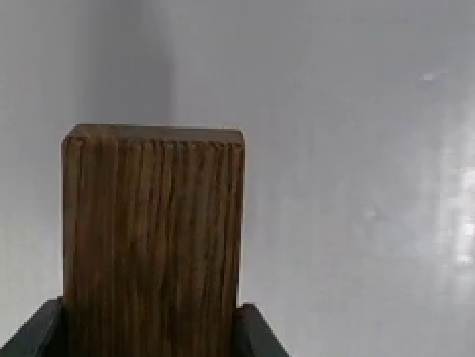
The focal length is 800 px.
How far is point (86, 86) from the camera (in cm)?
18.7
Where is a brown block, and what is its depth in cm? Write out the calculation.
Location: (153, 194)
Endpoints: (64, 290), (235, 297)
Size in the image = √((235 − 64)² + (297 − 290)²) = 171 px
Real size ≈ 2.9 cm
Depth = focal length × real size / size in the image = 800 × 2.9 / 171 = 13.6 cm
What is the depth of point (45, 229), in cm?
19.7
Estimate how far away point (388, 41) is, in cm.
17.9
